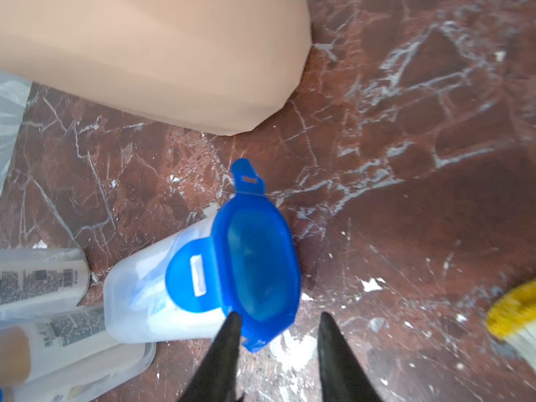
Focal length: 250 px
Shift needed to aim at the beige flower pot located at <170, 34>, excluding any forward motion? Left: 51mm; up: 90mm
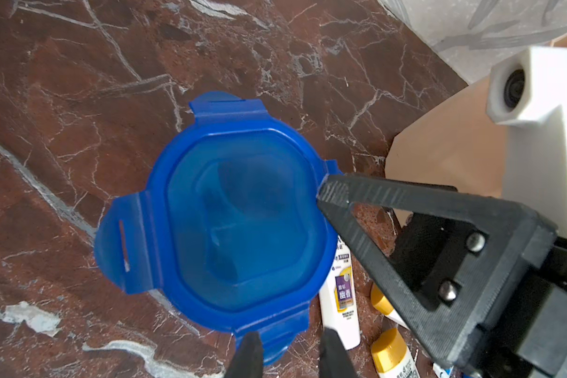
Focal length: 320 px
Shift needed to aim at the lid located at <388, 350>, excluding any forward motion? Right: 97mm; down: 203mm
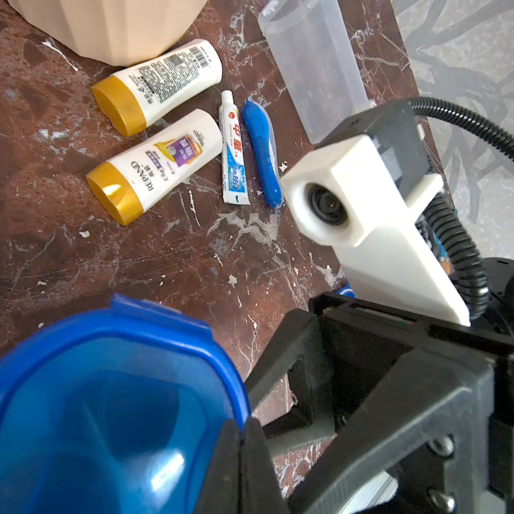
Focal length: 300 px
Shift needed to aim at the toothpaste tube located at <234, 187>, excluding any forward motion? Left: 4mm; up: 20mm
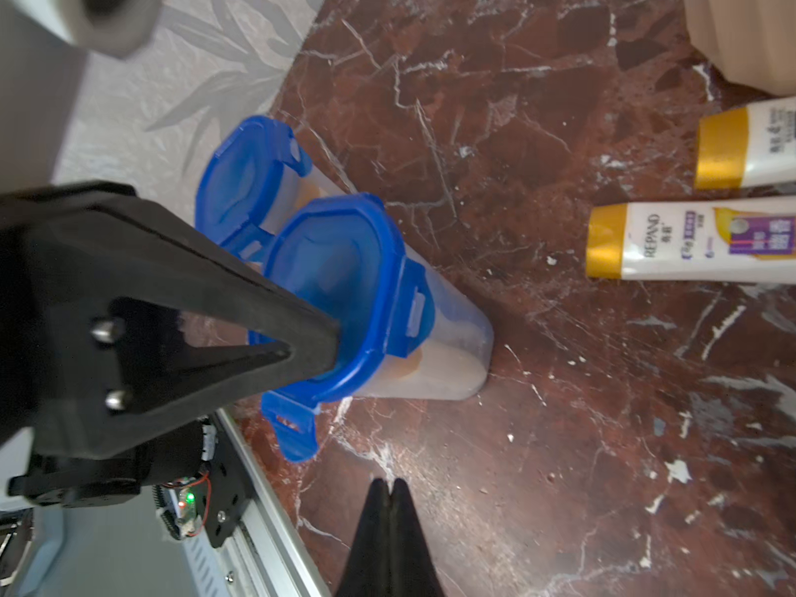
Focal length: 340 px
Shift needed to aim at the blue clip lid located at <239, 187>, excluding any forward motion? Left: 90mm; up: 54mm
